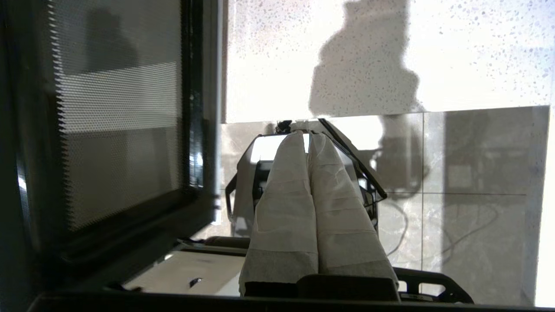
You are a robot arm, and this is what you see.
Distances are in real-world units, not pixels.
dist the point at (232, 13) to the point at (385, 47) ... 204 mm
lens-to-point at (483, 89) distance ... 302 mm
the point at (232, 13) observed depth ... 374 mm
